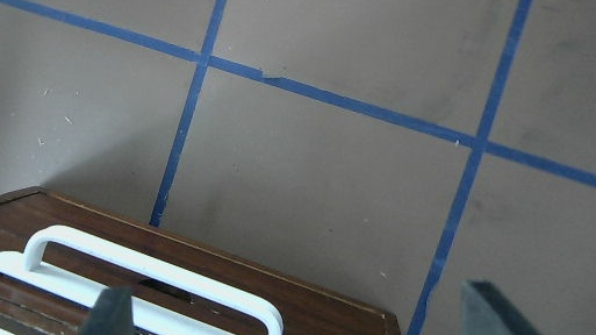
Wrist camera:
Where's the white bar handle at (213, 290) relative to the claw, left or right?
left

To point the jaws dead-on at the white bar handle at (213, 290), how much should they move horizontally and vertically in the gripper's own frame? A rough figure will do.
4 centimeters left, then 7 centimeters down

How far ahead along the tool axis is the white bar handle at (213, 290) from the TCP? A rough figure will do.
15 centimeters

